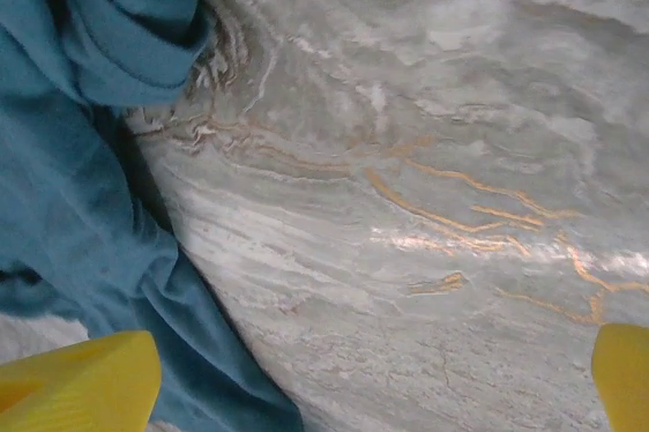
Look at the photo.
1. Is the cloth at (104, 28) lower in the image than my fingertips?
No
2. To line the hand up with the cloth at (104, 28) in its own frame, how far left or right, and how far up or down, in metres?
Left by 0.087 m and up by 0.054 m
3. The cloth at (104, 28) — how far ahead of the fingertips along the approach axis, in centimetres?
Around 8.3 cm
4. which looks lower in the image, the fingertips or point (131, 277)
The fingertips
